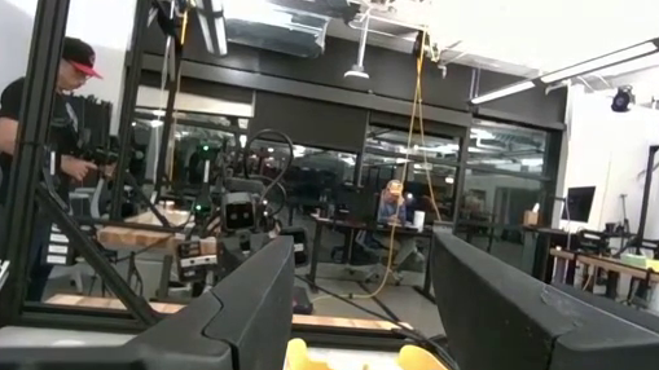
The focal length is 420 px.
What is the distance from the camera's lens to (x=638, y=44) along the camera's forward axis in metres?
2.89

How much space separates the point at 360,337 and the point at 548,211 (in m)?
4.75

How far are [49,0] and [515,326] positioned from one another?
2.732 feet

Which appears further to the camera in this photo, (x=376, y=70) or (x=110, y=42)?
(x=376, y=70)

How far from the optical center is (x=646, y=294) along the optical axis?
10.341 ft

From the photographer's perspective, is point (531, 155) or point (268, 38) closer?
point (268, 38)

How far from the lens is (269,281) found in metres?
0.08

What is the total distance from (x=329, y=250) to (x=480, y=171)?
79.20 inches

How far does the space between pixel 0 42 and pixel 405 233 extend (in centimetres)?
408.2

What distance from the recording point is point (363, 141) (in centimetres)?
480.2

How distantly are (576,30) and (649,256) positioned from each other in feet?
6.58

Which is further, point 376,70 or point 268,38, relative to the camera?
point 376,70

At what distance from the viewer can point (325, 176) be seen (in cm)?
469.8

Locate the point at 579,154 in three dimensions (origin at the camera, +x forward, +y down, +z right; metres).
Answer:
(4.662, -0.340, 2.784)

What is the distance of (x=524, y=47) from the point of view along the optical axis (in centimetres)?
415.4

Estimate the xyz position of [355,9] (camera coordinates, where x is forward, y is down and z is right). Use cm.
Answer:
(362.9, -151.1, 22.2)

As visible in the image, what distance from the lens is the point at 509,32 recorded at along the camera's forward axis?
13.026 ft

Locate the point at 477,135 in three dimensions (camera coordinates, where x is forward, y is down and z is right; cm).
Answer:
(497.3, -58.9, 174.1)

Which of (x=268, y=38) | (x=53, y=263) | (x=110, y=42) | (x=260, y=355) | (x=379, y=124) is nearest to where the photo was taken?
(x=260, y=355)

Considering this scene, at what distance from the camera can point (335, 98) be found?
15.643ft

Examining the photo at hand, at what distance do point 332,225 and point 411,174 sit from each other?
114.1 cm

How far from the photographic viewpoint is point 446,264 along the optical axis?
0.343 feet

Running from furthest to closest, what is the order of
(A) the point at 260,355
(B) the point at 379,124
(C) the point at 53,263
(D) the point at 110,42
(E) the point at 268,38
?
1. (B) the point at 379,124
2. (E) the point at 268,38
3. (D) the point at 110,42
4. (C) the point at 53,263
5. (A) the point at 260,355
